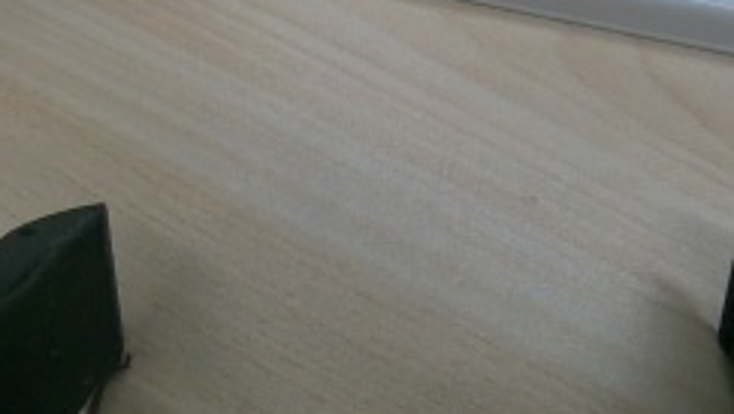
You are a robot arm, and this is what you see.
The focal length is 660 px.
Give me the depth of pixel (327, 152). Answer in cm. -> 11.3 centimeters
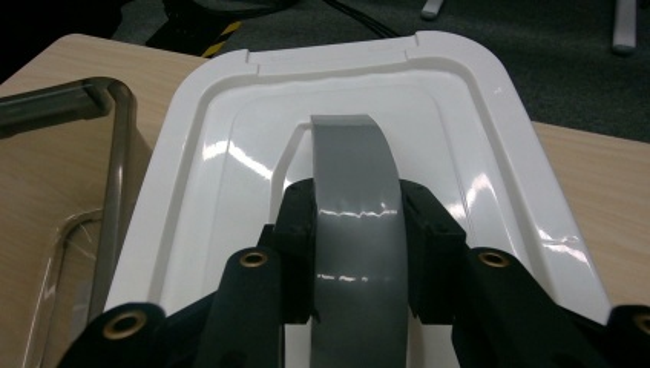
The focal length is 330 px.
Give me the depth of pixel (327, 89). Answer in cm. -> 17.6 centimeters
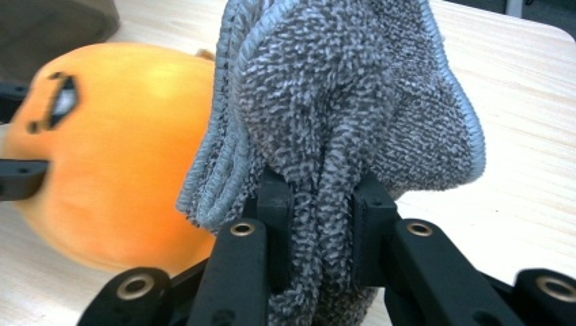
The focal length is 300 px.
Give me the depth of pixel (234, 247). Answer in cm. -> 6.3 centimeters
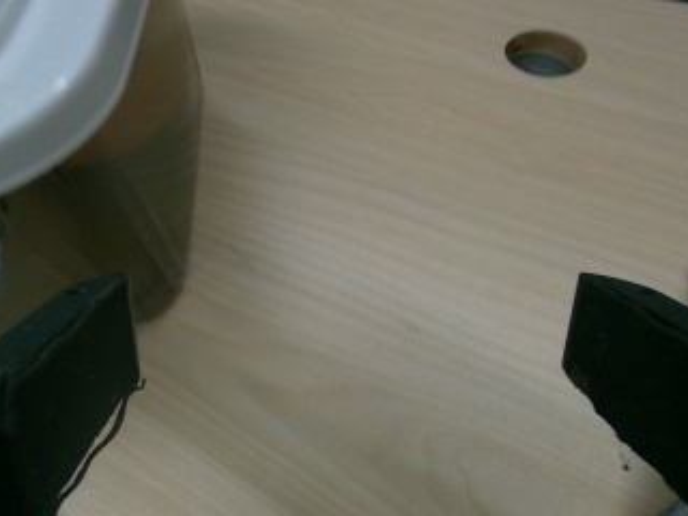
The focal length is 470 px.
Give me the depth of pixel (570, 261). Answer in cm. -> 23.0 centimeters
